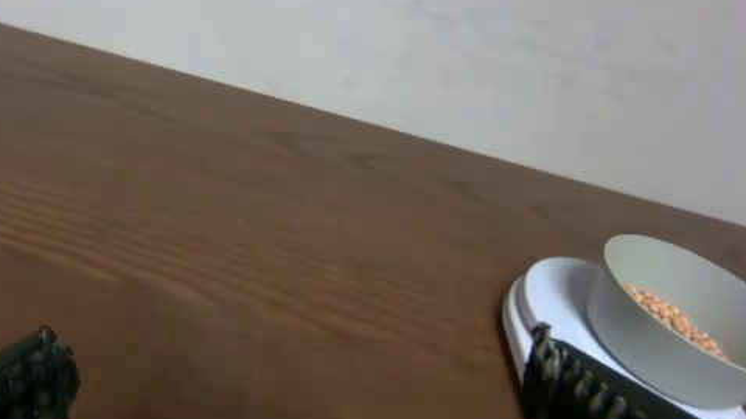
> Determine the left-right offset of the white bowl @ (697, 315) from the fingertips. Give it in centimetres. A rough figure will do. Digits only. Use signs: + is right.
+27
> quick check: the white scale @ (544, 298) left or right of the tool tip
right
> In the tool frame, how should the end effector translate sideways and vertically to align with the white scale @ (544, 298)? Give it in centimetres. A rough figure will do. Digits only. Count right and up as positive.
[+16, -14]
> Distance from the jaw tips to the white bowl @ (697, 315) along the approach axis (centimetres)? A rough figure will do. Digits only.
20
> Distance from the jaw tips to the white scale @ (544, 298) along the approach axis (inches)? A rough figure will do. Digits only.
8
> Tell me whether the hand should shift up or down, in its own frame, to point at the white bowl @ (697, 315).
down
